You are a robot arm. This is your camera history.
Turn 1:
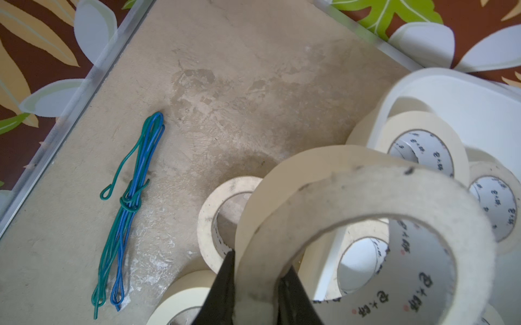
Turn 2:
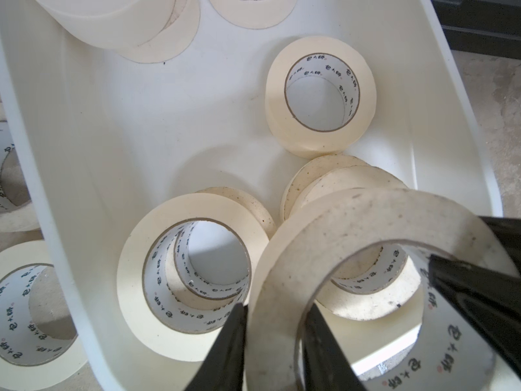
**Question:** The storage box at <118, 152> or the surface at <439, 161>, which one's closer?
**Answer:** Of the surface at <439, 161> and the storage box at <118, 152>, the one in front from the camera's view is the surface at <439, 161>.

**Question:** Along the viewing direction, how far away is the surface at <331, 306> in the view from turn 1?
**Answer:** The z-distance from the camera to the surface at <331, 306> in the view from turn 1 is 11.7 centimetres.

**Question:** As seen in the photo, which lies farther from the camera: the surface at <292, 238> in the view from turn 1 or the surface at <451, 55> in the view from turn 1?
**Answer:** Of the surface at <292, 238> in the view from turn 1 and the surface at <451, 55> in the view from turn 1, the more remote from the camera is the surface at <451, 55> in the view from turn 1.

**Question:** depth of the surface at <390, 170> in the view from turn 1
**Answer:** Along the camera's viewing axis, the surface at <390, 170> in the view from turn 1 is 6.4 centimetres out.

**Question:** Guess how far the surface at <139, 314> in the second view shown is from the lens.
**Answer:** From where the picture was taken, the surface at <139, 314> in the second view shown is about 16.7 centimetres away.

